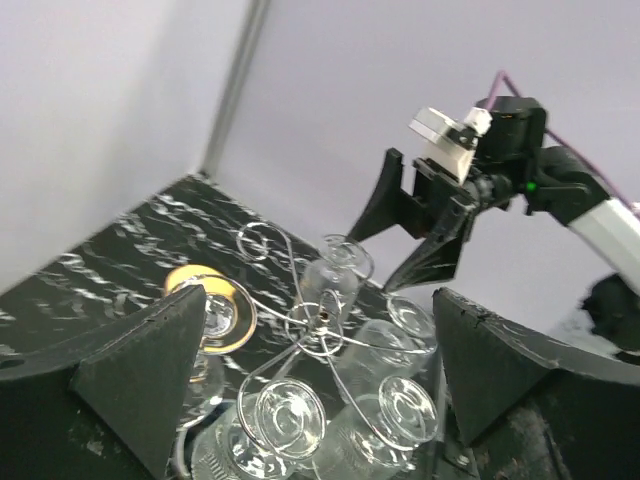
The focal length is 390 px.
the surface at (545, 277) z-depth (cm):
89.5
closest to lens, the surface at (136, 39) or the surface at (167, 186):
surface at (136, 39)
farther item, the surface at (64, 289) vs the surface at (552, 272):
surface at (552, 272)
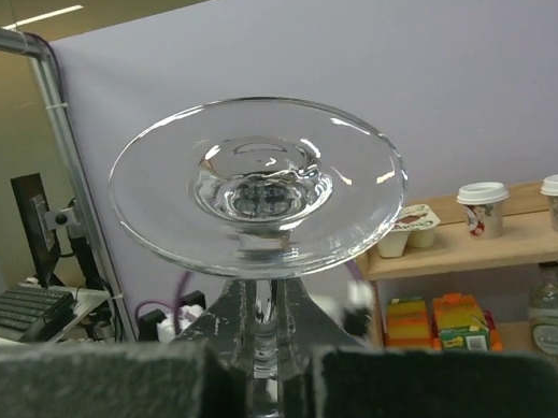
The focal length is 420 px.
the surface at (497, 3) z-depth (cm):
74.2
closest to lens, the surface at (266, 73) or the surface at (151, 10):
surface at (266, 73)
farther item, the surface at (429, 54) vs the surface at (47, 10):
surface at (47, 10)
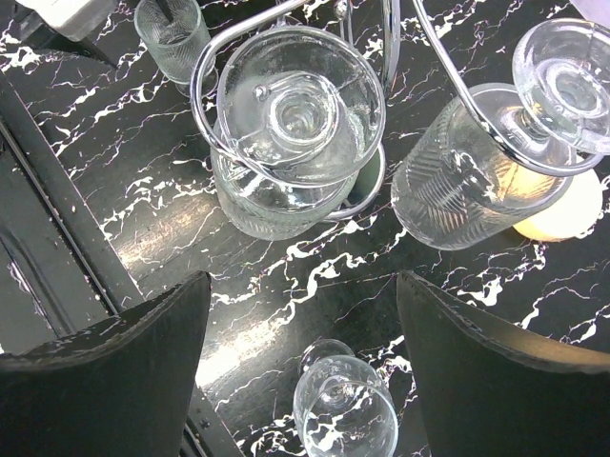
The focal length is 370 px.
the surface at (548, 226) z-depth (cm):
43.4
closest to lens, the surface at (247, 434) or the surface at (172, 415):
surface at (172, 415)
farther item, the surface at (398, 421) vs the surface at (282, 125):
surface at (398, 421)
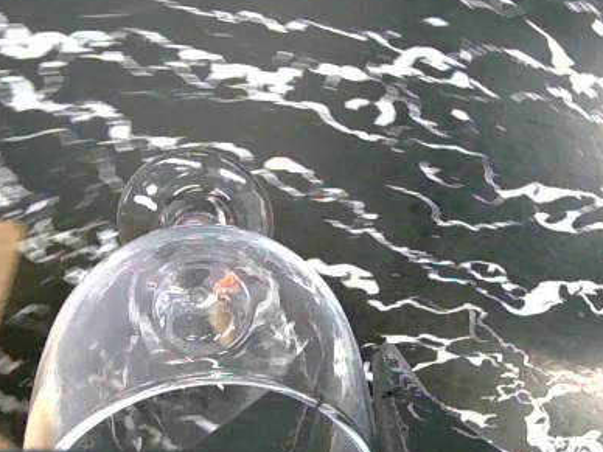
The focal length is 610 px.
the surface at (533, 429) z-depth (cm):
35.1
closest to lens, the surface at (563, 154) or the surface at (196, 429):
surface at (196, 429)
